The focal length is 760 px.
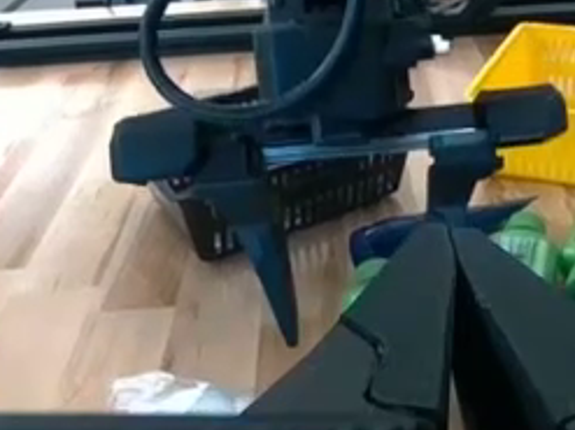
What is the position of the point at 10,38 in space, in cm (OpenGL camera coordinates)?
(-26.8, 17.5, -76.2)

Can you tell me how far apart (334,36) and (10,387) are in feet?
0.720

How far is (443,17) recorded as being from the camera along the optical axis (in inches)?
27.26

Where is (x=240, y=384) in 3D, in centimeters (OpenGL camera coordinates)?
(-1.9, -7.3, -34.4)

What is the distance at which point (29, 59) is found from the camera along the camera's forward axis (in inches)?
29.00

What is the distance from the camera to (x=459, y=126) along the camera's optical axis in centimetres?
30.6

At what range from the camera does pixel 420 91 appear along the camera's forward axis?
0.602 m

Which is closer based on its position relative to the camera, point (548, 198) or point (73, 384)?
point (73, 384)

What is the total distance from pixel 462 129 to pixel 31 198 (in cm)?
31.3

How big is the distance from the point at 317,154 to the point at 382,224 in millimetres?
88

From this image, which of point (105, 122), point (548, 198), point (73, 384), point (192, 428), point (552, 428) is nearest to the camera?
point (192, 428)

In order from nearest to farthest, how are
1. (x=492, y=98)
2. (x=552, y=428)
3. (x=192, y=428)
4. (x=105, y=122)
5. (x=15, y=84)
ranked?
(x=192, y=428)
(x=552, y=428)
(x=492, y=98)
(x=105, y=122)
(x=15, y=84)

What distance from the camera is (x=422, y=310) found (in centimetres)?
7.7

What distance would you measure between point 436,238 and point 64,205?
17.00 inches

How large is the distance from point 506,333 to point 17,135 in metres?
0.580

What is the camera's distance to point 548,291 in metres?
0.080

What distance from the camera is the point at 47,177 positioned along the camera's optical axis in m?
0.535

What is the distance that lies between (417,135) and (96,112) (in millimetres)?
379

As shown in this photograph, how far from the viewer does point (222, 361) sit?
0.359 meters

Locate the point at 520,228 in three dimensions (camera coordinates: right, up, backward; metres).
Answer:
(0.119, -0.007, -0.375)

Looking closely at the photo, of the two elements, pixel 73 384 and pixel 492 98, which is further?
pixel 73 384

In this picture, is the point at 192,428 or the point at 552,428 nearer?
the point at 192,428

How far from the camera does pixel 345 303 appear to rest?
1.251ft
